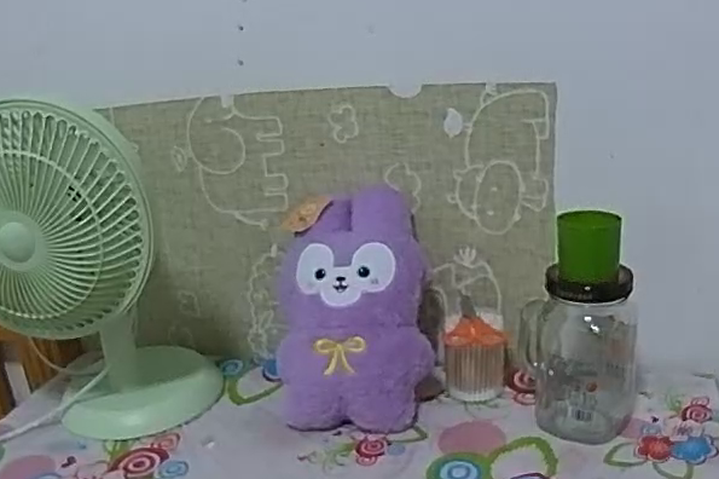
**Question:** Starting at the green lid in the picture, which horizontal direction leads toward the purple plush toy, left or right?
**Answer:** Left.

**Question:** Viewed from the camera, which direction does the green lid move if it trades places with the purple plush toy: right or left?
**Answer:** Left.

